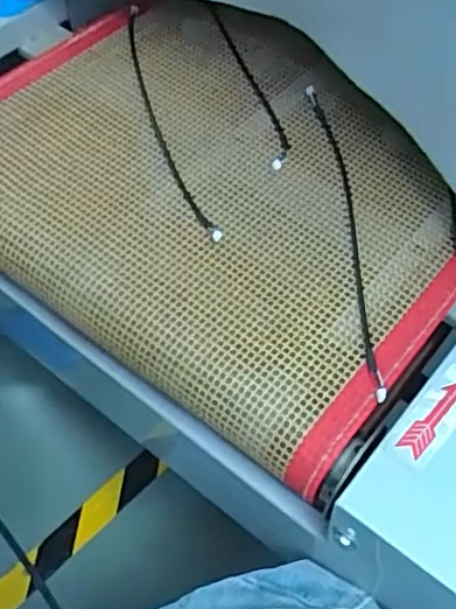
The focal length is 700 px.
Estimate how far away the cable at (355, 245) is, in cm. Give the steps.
Endpoints: (313, 88), (384, 400)
Actual size ≈ 22.5 cm
Size in the image = √((384 - 313)² + (400 - 88)²) = 320 px
Distance from the camera = focal length · actual size / size in the image = 700 · 22.5 / 320 = 49.2 cm
